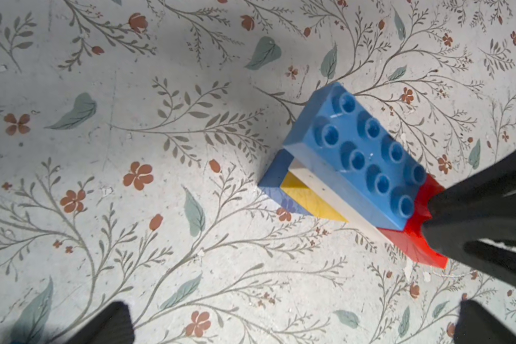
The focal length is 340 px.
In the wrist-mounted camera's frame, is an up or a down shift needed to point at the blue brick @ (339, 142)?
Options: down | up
up
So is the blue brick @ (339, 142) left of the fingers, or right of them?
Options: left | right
right
